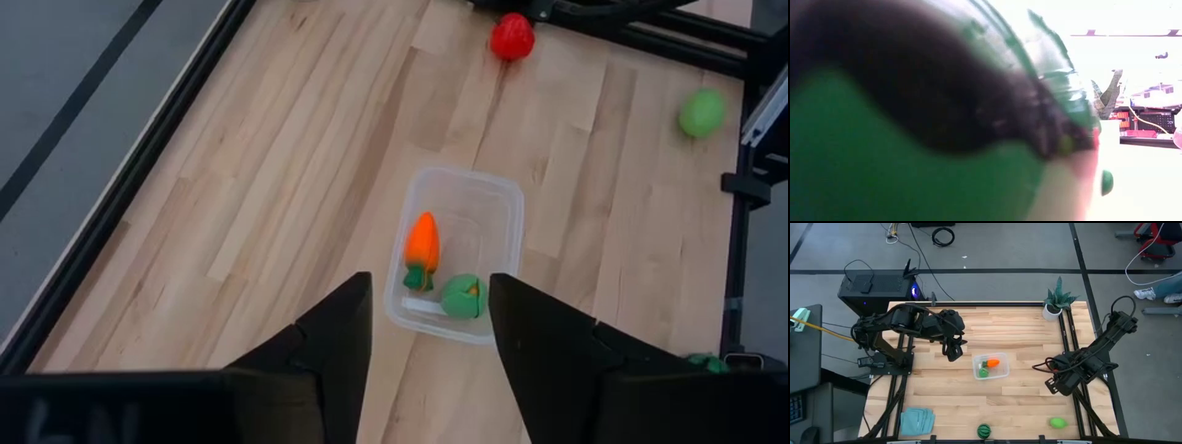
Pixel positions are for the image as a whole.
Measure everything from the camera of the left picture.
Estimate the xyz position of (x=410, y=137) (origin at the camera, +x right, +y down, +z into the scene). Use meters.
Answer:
(0.018, -0.118, 0.533)

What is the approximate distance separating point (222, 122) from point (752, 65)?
29.31 inches

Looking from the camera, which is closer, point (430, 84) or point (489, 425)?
point (489, 425)

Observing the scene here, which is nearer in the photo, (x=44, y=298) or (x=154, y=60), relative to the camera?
(x=44, y=298)

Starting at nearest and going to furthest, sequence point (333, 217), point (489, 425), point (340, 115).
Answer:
point (489, 425) < point (333, 217) < point (340, 115)

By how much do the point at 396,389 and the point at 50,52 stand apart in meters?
2.02

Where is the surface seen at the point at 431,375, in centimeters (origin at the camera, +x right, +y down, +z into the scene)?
(3.9, 16.6, 44.2)

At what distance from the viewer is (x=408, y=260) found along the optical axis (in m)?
0.45

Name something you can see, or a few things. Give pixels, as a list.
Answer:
- clear plastic tupperware (495, 202)

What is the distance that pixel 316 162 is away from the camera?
1.700 ft

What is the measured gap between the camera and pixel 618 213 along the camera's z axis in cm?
50.7

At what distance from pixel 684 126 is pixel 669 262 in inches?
7.57

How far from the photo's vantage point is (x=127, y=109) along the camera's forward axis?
4.982 feet

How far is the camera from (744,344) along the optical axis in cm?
46.1

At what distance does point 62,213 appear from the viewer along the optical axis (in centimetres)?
137.9

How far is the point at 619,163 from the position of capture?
529 mm

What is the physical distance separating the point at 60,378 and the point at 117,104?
6.178 feet

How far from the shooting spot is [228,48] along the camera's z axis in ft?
1.87
